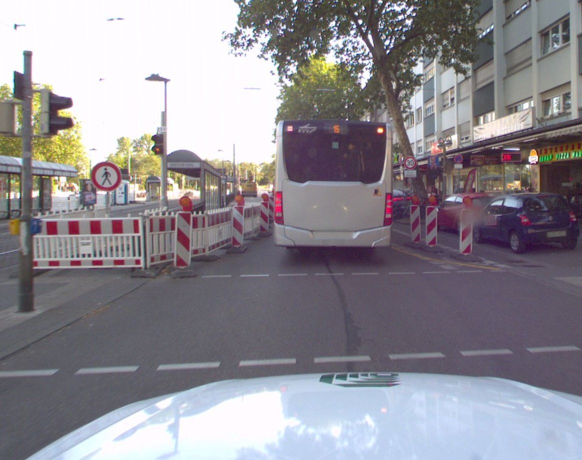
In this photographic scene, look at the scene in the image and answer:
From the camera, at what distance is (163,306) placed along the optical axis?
7.02 metres

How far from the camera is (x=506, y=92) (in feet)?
78.0

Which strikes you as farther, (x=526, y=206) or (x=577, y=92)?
(x=577, y=92)

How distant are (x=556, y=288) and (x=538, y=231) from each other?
171 inches

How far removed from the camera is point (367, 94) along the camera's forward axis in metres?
25.9

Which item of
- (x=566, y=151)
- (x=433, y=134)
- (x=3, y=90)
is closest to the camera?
(x=566, y=151)

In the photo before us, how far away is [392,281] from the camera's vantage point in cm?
826

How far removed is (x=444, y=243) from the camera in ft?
46.4

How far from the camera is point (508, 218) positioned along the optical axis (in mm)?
11903

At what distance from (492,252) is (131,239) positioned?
10267 mm

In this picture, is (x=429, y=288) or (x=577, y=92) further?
(x=577, y=92)

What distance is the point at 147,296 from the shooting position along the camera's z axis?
7631 millimetres

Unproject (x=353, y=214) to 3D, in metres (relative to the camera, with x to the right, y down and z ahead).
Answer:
(1.34, -0.33, 9.86)

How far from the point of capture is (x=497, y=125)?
20694mm

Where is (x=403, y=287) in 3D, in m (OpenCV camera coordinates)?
(1.86, 0.91, 7.71)

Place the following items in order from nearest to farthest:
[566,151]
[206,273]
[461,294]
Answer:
[461,294], [206,273], [566,151]

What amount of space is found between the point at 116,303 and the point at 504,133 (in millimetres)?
18215

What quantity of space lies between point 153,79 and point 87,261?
607cm

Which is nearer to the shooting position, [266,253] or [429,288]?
[429,288]

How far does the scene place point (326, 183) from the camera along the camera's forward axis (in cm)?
983

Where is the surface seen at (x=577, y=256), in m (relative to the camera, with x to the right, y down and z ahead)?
(6.66, 0.61, 10.50)

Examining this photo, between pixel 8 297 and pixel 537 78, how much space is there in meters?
21.5

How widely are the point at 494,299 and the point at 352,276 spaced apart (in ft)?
9.54
